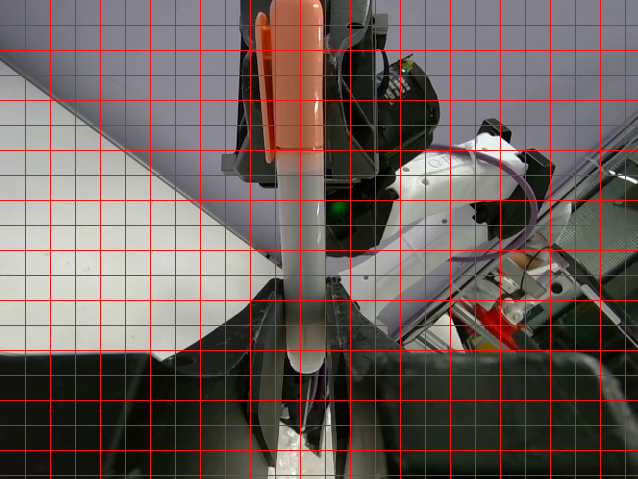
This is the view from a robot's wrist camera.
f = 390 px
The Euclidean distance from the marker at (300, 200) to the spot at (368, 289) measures 385 mm.
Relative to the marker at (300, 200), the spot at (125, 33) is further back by 555 mm.
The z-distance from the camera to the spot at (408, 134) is 283 mm.
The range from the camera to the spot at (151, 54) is 678 mm.
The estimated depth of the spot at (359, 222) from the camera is 312 mm.
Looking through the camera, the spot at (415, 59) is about 662 mm away.
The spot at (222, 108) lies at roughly 706 mm from the camera.
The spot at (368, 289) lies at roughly 485 mm from the camera.
